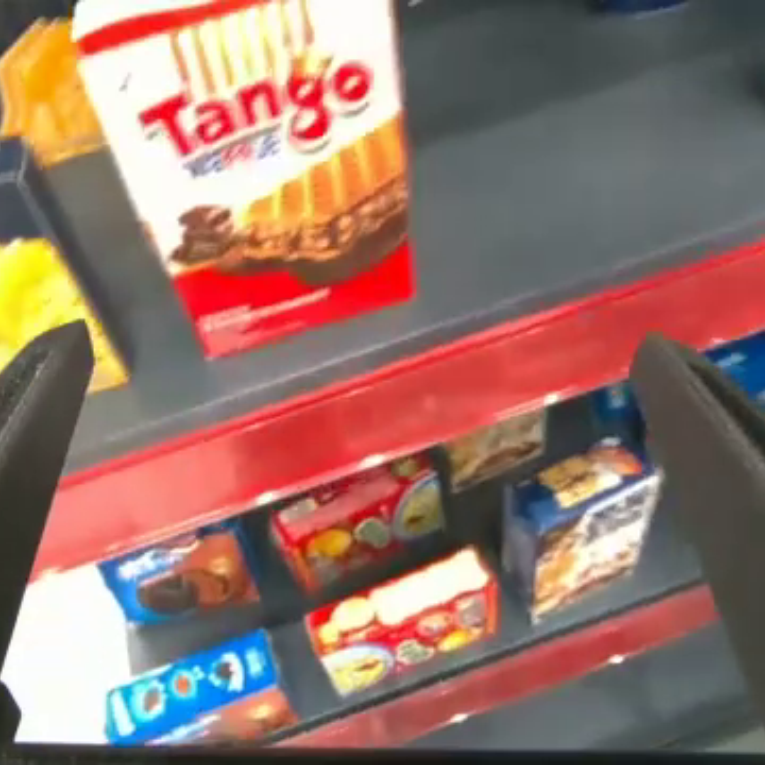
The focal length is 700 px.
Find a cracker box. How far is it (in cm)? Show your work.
Position in the image: (421, 615)
Edge pixels: (320, 657), (497, 585)
Size in pixels = sqrt((497 - 320)^2 + (657 - 585)^2) = 191 px
Actual size: about 15.0 cm
Depth = focal length * actual size / size in pixels = 700 * 15.0 / 191 = 55.0 cm
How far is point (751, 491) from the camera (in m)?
0.086
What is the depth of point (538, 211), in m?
0.333
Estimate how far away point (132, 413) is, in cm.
29.6
